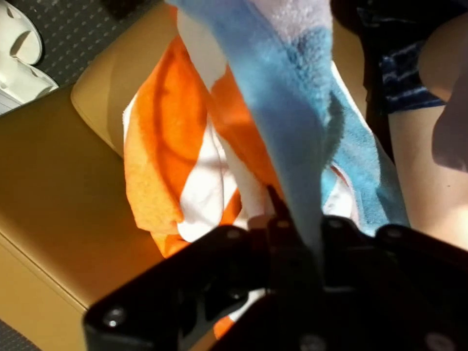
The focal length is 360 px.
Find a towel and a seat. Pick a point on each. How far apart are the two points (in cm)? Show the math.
Towel: pixel (251, 77), depth ≈ 14.5 cm
Seat: pixel (28, 235), depth ≈ 36.2 cm
Difference across the image ≈ 23.3 cm
Depth difference = 36.2 - 14.5 = 21.7 cm
Straight-line distance = sqrt(difference across the image^2 + depth difference^2) = sqrt(23.3^2 + 21.7^2) = 31.8 cm
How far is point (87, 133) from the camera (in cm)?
54.6
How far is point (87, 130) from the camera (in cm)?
55.1
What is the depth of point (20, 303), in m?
0.38
